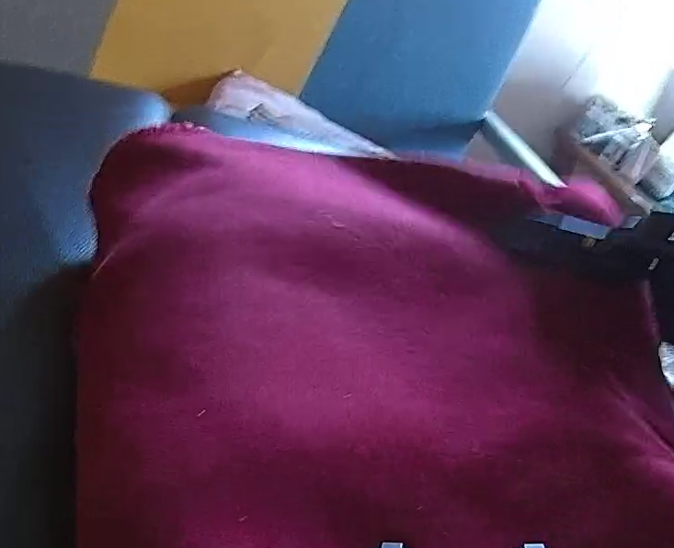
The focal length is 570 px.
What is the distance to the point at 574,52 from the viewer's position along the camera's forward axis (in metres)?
1.339

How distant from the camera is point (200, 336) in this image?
0.187 metres

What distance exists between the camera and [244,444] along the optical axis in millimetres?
158

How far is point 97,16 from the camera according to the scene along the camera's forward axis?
829 millimetres

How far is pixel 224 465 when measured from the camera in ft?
0.501

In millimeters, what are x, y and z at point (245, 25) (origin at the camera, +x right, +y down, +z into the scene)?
(-175, -438, 916)

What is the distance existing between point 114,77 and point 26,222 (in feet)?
2.344

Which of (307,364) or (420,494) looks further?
(307,364)

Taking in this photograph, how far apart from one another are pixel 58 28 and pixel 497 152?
0.851 meters

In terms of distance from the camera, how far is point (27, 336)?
230 millimetres

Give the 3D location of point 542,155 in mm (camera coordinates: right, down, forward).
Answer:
(560, -353, 1504)

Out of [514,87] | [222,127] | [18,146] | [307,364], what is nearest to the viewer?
[307,364]

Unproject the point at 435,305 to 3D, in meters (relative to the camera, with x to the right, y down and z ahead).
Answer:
(0.037, 0.012, 0.208)

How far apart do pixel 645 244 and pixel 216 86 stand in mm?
887

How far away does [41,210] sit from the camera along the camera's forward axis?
0.302 meters

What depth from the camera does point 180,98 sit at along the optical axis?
3.111 feet

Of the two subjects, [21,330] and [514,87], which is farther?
[514,87]

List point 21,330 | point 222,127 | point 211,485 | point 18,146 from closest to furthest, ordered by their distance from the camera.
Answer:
point 211,485 < point 21,330 < point 18,146 < point 222,127

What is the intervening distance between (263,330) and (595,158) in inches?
53.82

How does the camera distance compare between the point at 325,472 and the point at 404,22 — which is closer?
the point at 325,472

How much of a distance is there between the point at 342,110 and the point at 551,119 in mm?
709

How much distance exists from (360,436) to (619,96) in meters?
1.605

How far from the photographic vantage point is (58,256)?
27.8cm
